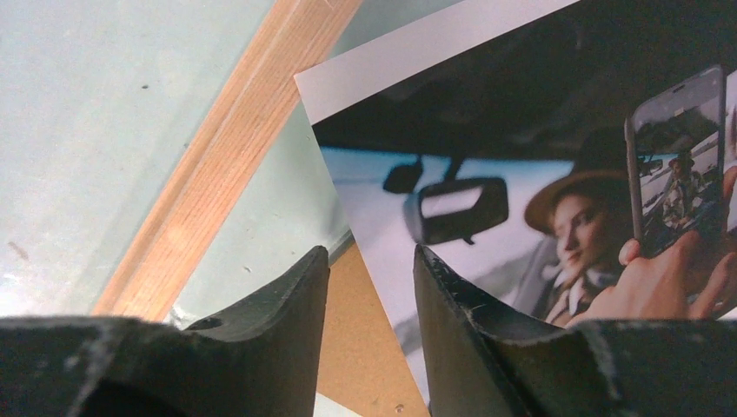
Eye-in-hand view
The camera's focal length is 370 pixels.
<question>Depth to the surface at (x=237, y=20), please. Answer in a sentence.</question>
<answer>The depth is 117mm.</answer>
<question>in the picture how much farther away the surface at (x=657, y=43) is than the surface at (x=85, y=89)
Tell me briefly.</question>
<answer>Approximately 65mm.</answer>
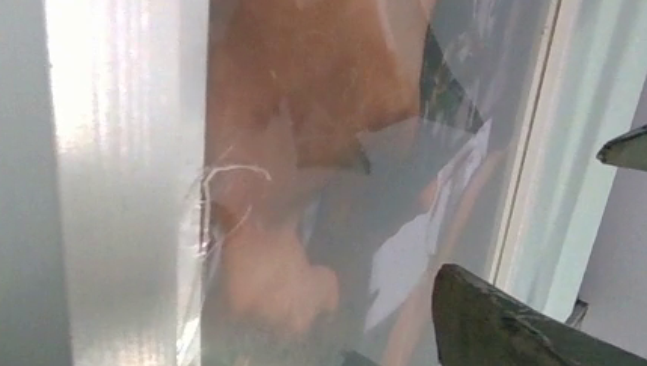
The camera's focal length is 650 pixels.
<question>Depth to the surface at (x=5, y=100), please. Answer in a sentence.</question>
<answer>The depth is 67mm.</answer>
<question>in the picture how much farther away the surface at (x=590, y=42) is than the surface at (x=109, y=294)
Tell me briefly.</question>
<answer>Approximately 392mm.</answer>
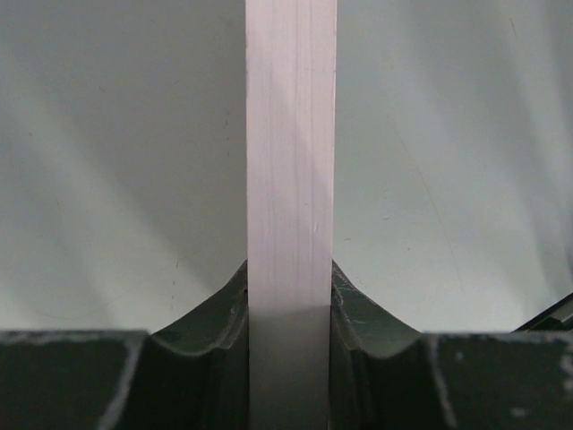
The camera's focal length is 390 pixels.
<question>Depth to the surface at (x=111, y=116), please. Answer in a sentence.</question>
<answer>The depth is 375mm.</answer>
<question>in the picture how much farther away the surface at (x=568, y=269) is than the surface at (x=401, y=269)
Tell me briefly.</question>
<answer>Approximately 76mm.</answer>
